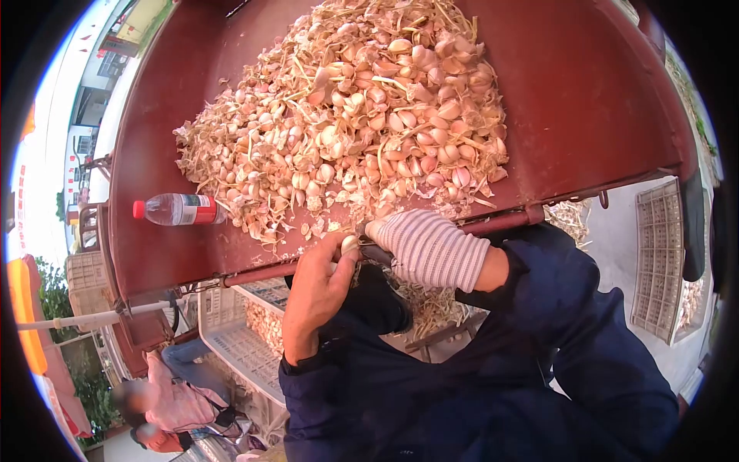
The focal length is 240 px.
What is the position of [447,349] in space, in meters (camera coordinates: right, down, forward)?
(0.263, 0.363, 0.696)

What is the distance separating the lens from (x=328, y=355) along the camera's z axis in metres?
0.267

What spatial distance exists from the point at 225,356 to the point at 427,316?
2.585 ft

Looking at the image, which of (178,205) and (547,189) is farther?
(178,205)

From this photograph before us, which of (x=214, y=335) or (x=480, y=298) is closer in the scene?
(x=480, y=298)

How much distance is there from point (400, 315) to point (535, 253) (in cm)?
52.4

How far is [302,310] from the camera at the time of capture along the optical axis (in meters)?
0.233

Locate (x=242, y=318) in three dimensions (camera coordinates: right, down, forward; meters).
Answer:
(-0.608, 0.379, 0.991)

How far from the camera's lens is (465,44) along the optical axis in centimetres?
20.8

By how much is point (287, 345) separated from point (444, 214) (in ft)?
0.851

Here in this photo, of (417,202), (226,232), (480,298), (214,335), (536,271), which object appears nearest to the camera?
(536,271)

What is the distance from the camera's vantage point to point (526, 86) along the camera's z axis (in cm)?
16.6

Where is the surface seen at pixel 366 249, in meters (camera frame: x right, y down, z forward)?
(-0.002, 0.011, 0.278)

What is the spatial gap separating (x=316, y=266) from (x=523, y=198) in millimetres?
277

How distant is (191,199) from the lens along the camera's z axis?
14.46 inches

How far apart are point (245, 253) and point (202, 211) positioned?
13.0 cm

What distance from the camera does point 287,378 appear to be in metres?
0.226

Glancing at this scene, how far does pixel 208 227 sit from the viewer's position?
46.8 cm

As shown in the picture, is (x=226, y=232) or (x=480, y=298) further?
(x=226, y=232)

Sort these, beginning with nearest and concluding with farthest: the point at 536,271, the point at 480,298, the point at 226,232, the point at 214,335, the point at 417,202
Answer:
the point at 536,271 < the point at 480,298 < the point at 417,202 < the point at 226,232 < the point at 214,335

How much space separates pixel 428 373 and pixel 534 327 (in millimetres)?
230

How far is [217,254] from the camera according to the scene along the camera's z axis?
0.477 meters

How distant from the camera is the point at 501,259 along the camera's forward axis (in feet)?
0.702
